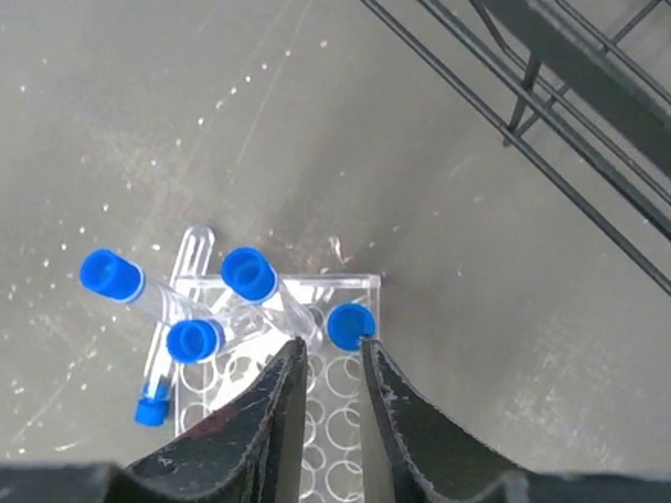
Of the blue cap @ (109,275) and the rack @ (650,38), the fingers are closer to the blue cap.
